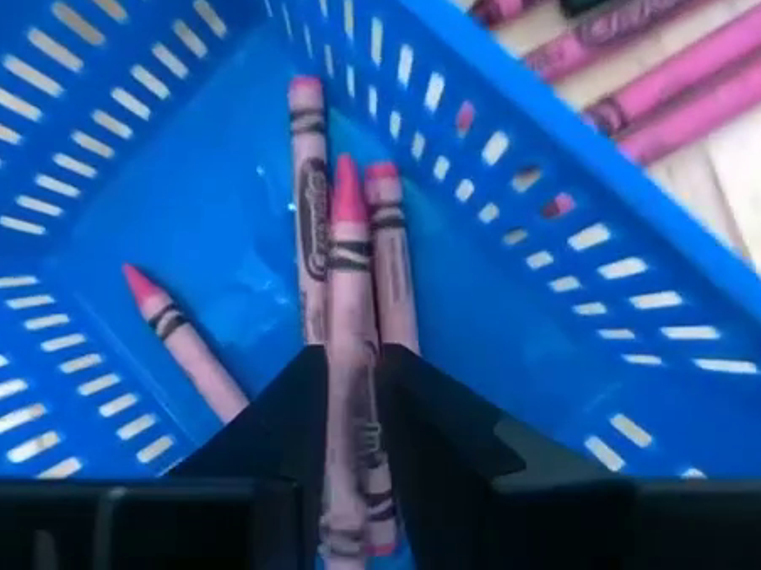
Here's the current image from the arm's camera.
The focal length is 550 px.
the pink crayon near (350, 284) distance along gripper axis ... 0.4 inches.
TCP lateral offset to the pink crayon near (350, 284) ... Left: 0.1 inches.
gripper line to the pink crayon near (350, 284), vertical (wrist cam) ... Up: 0.5 inches.
